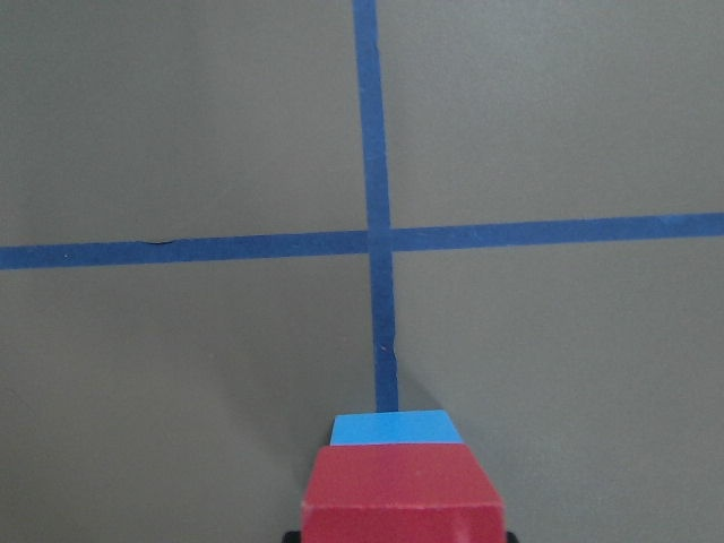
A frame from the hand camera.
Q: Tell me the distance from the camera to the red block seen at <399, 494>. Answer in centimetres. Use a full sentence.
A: The red block seen at <399, 494> sits 14.3 centimeters from the camera.
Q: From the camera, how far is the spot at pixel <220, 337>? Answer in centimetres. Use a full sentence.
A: The spot at pixel <220, 337> appears at a camera distance of 23.1 centimeters.
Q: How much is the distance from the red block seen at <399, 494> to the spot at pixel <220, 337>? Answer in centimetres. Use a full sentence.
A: Going straight from the red block seen at <399, 494> to the spot at pixel <220, 337> covers 11.8 centimeters.
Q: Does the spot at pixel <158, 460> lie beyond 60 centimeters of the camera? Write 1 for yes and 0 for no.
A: 0
